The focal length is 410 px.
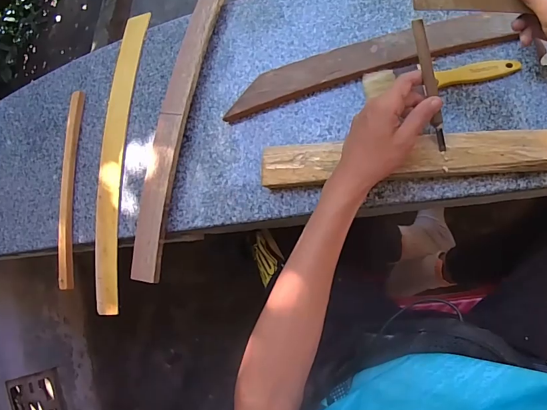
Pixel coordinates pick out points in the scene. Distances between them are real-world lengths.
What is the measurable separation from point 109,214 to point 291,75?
30.7cm

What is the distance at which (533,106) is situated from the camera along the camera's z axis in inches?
14.84

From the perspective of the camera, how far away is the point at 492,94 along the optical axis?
393mm

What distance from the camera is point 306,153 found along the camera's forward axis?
433 mm

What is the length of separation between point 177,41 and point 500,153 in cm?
45.2

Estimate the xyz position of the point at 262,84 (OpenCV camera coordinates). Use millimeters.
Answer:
(-18, -141, 473)

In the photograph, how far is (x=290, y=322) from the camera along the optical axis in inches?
12.89

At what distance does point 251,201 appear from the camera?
0.470m

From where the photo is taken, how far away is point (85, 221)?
1.842 ft

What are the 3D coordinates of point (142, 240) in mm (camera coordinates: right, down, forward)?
(-165, 42, 490)

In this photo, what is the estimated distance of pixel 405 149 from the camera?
36.2 cm

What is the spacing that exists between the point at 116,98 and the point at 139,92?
0.042 meters

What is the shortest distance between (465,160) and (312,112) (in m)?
0.181

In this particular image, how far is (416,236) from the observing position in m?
0.771

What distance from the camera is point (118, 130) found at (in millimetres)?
556

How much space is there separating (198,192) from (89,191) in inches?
7.86

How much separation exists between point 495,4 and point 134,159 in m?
0.467

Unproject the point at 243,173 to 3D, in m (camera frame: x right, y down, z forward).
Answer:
(-0.036, -0.037, 0.478)
